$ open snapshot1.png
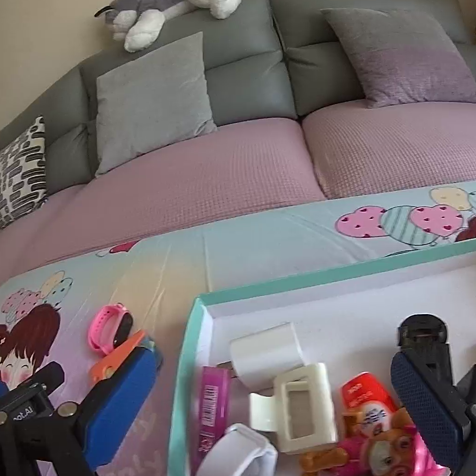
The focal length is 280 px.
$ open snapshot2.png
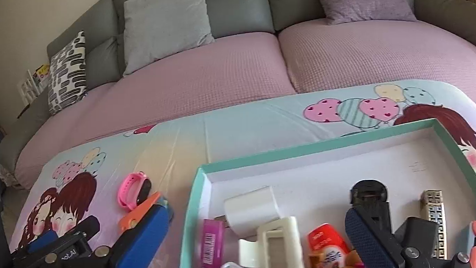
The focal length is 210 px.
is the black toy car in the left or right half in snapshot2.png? right
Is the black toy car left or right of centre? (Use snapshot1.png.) right
